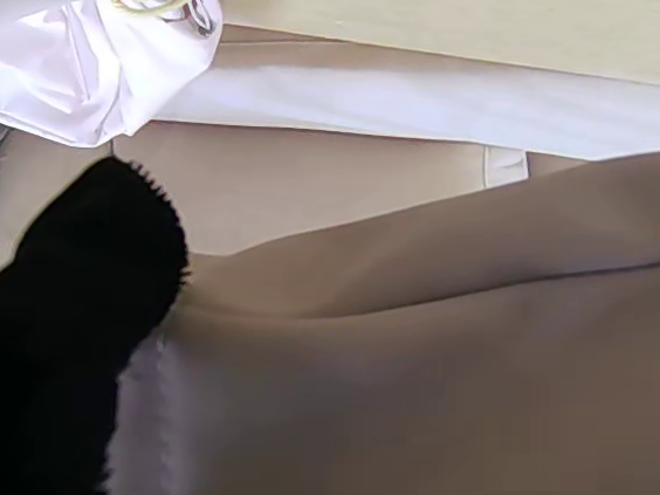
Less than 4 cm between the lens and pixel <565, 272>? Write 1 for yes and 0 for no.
0
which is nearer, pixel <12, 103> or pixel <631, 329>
pixel <631, 329>
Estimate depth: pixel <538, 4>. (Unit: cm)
about 35.4 cm
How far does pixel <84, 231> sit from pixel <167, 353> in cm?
about 2.2 cm
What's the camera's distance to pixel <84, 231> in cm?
about 7.9 cm
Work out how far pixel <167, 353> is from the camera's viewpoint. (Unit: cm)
about 9.0 cm
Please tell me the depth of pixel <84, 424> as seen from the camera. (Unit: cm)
about 6.5 cm
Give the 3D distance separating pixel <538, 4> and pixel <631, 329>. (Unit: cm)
about 31.3 cm
